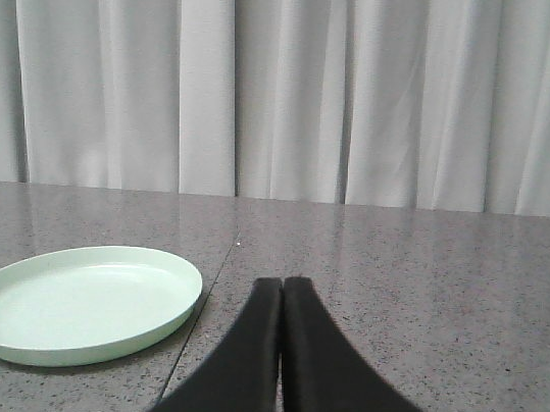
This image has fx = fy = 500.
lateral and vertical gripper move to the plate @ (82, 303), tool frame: left: 16.7 centimetres, then down: 17.8 centimetres
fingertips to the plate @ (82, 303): 36.4 centimetres
